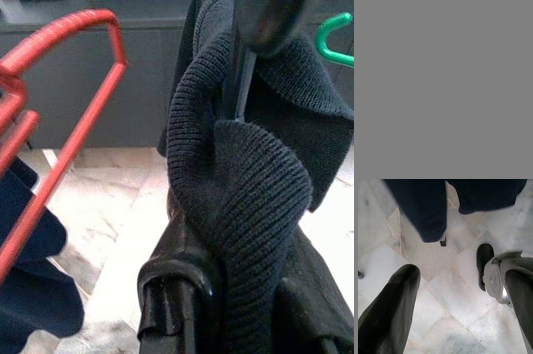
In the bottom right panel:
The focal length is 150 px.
### Say the depth of the surface at <487, 215>. Tell me briefly.
0.554 m.

### what is distance of the marble floor @ <443, 285> to the camera
Answer in a sentence.
It's 0.624 m away.

### I want to know how far the surface at <521, 311> is from the camera. Answer in a sentence.
Its depth is about 0.082 m.

### Can you tell me which is farther away, the surface at <415, 342> or the surface at <517, 287>? Tell me briefly.
The surface at <415, 342>, I'd say.

### How far does the surface at <403, 240> lie from the point of view of this shot? Answer in a sentence.
Its depth is about 0.619 m.

### From where this photo was taken, how far away is the surface at <361, 271>? Tell me briefly.
About 0.672 m.

### I'd like to know the distance between the marble floor @ <443, 285> and the surface at <415, 342>. Answer in a sentence.
I'd say 0.307 m.

